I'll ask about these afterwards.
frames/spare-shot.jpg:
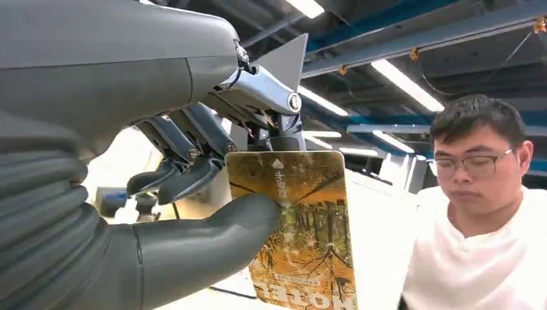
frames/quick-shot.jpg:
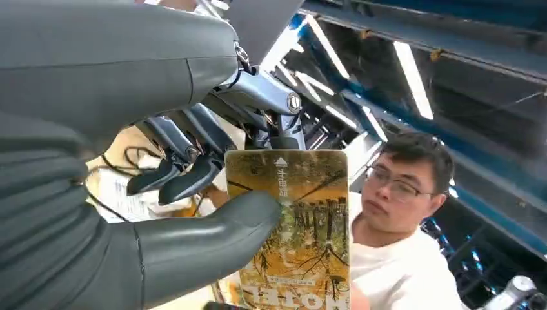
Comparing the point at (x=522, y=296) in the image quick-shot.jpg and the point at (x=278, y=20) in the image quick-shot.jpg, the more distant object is the point at (x=522, y=296) in the image quick-shot.jpg.
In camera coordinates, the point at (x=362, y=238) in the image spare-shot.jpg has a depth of 45cm.
